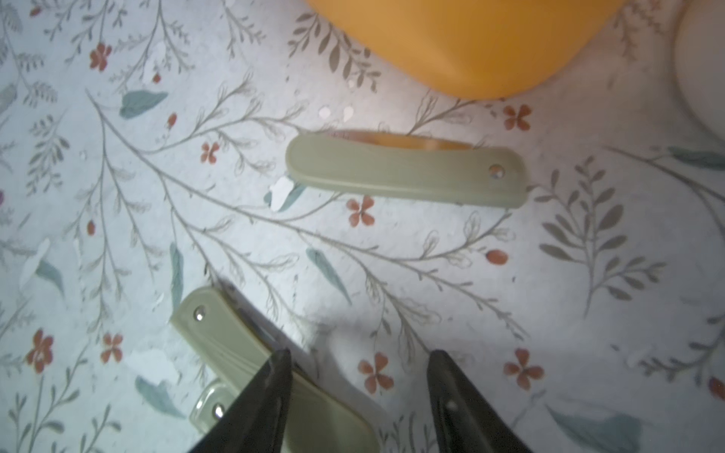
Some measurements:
1. depth of the spot at (x=366, y=376)
In centimetres, please. No need to be exact. Digits only.
10
2. Can you tell how far the spot at (x=324, y=434) is from the camera in centimetres? No need to be exact. Digits only.
10
3. Depth to the spot at (x=568, y=221), please. In centimetres, please. No need to be exact. Digits only.
10
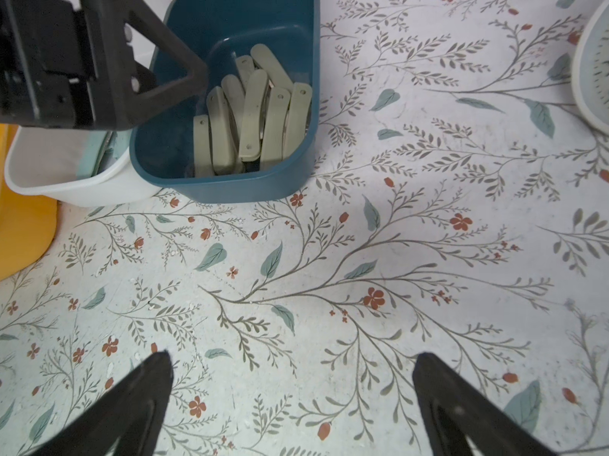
4. depth of the spot at (x=386, y=193)
In centimetres, please. No need to be exact. Digits only.
23
5. Can you tell how far the spot at (x=8, y=119) is from the camera in centimetres? No need to be exact. Digits only.
11
6. Depth to the spot at (x=265, y=117), please. In centimetres, please. No need to be exact. Digits only.
27
